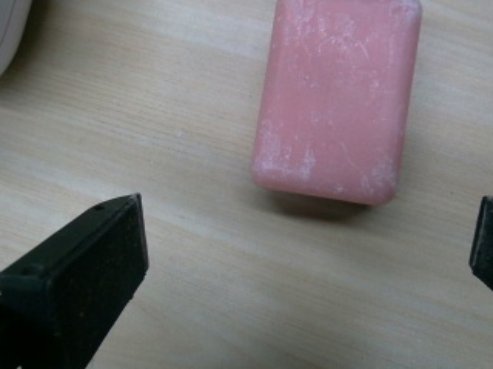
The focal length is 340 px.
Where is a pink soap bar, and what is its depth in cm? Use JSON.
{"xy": [344, 43], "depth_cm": 11.4}
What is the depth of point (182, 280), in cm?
14.9
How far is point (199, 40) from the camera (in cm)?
15.1
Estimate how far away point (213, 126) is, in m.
0.15
